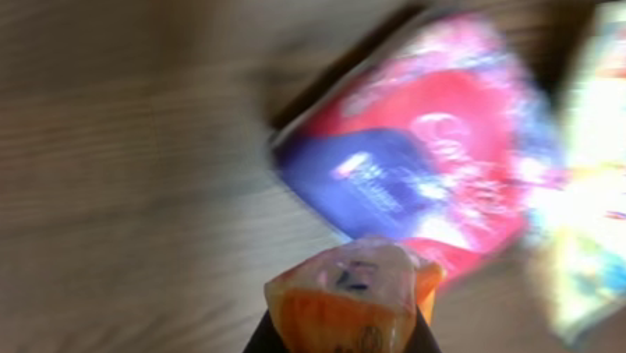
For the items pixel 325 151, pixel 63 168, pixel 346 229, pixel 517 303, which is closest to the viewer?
pixel 325 151

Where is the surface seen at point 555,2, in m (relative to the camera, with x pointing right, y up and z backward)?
(0.136, 0.098, -0.243)

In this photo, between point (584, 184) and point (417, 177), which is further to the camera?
point (584, 184)

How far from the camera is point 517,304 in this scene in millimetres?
363

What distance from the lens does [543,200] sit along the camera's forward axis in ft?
0.780

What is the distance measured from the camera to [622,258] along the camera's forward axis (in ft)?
0.916

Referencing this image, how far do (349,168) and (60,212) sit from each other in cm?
17.5

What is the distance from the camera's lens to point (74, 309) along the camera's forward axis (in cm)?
30.7

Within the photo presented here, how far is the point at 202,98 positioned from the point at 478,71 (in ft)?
0.468

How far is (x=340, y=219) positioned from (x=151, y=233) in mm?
126

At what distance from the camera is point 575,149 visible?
236 mm

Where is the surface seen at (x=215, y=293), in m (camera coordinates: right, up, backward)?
(-0.066, -0.080, -0.316)

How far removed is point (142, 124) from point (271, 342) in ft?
0.670

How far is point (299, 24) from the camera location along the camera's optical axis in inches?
9.18

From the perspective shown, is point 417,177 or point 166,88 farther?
point 166,88

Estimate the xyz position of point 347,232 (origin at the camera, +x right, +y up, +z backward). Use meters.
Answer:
(0.018, -0.029, -0.237)

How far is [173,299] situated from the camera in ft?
1.028

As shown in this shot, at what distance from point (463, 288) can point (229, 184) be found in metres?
0.196

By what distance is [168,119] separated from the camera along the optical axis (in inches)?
9.85

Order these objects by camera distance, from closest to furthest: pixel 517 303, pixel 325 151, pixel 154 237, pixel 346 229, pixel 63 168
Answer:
pixel 325 151 → pixel 346 229 → pixel 63 168 → pixel 154 237 → pixel 517 303

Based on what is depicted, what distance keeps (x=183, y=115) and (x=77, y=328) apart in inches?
6.89

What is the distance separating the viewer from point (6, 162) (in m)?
0.251
